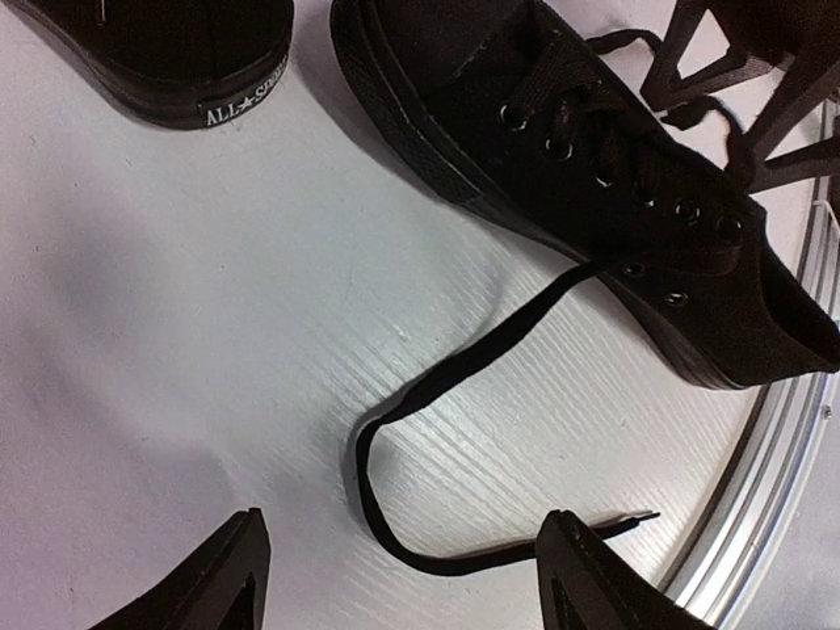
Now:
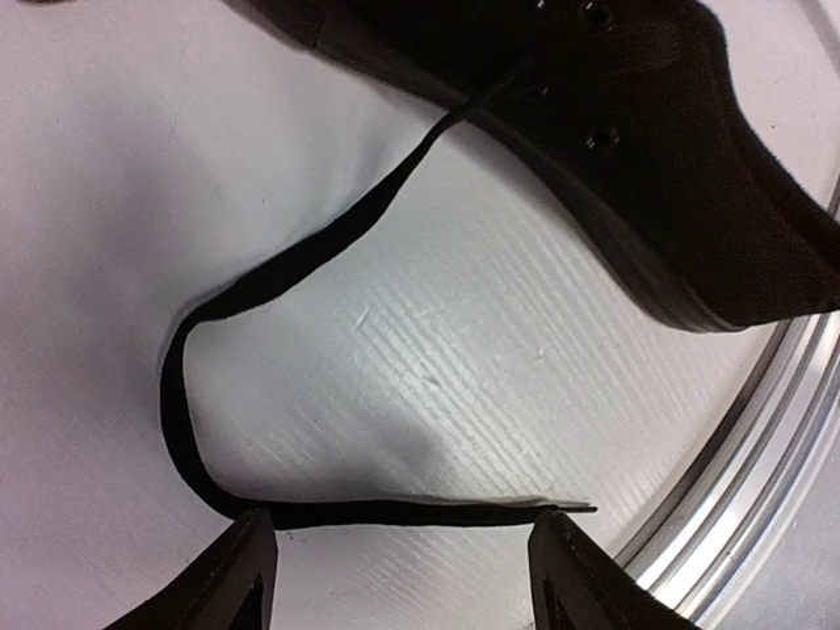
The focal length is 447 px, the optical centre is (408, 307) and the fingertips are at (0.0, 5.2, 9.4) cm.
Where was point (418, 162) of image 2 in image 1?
[550, 305]
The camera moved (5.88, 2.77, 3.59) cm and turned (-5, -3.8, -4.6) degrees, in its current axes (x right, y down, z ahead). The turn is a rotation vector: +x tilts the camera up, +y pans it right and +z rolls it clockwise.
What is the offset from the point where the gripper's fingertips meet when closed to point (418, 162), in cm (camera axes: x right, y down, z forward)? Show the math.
In image 1: (550, 305)
Lens distortion: small
With the camera's turn undone = (550, 305) rotated by (5, 3.8, 4.6) degrees = (585, 278)
Shift in x = 585 − 418 = 167 px
Pixels from centre = 585 − 408 = 177 px
Depth = (focal length × move right − pixels from centre × move ahead) ÷ shift = (447 × 5.88 − 177 × 3.59) ÷ 167 = (2628.36 − 635.43) ÷ 167 = 1992.93 ÷ 167 = 11.9 cm
Right of the camera = (x − centre x) × depth ÷ focal length = (418 − 408) × 11.9 ÷ 447 = 0.3 cm
Down from the camera = (y − centre y) × depth ÷ focal length = (162 − 307) × 11.9 ÷ 447 = -3.9 cm
Offset = (right, down, depth) − fingertips = (0.3, -3.9, 11.9) − (0.0, 5.2, 9.4) = (0.3, -9.1, 2.5) cm
Between the fingers? no
